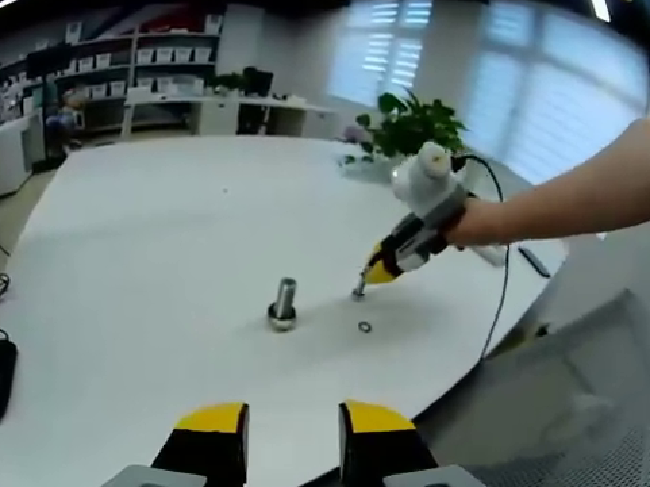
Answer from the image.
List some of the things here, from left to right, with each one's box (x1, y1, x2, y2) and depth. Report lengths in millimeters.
1. white storage box: [109, 81, 126, 97], 3820 mm
2. white desk: [122, 93, 338, 139], 2763 mm
3. white storage box: [155, 47, 173, 62], 3814 mm
4. white storage box: [195, 47, 212, 62], 4124 mm
5. black computer monitor: [242, 66, 273, 97], 3446 mm
6. green potted plant: [355, 91, 465, 165], 855 mm

